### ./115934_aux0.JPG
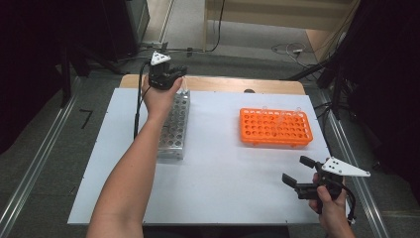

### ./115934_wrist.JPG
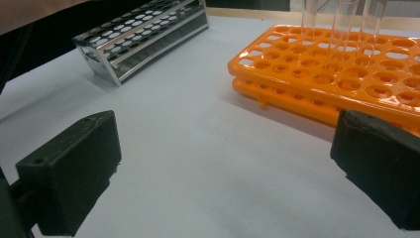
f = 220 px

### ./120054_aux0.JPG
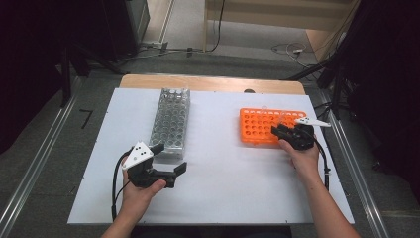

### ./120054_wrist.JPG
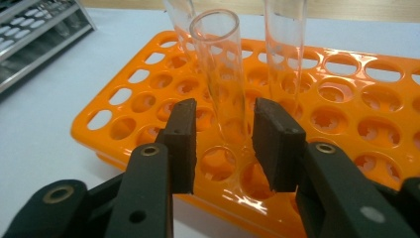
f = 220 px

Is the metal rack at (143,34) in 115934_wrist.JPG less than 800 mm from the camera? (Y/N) Y.
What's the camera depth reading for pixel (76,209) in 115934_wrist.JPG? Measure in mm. 63 mm.
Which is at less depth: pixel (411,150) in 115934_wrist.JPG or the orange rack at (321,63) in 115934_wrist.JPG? Pixel (411,150) in 115934_wrist.JPG.
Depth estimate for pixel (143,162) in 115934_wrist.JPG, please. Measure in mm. 240 mm.
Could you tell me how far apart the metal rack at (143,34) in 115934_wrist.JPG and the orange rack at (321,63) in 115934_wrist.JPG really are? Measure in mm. 304 mm.
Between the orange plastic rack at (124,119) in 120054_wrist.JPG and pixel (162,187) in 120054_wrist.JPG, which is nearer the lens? Pixel (162,187) in 120054_wrist.JPG.
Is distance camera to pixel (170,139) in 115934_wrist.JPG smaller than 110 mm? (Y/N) N.
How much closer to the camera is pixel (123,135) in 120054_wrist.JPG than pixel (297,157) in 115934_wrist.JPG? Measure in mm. 70 mm.
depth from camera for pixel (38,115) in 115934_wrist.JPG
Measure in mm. 355 mm.
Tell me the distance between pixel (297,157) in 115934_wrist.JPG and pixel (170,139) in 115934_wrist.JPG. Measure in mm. 141 mm.
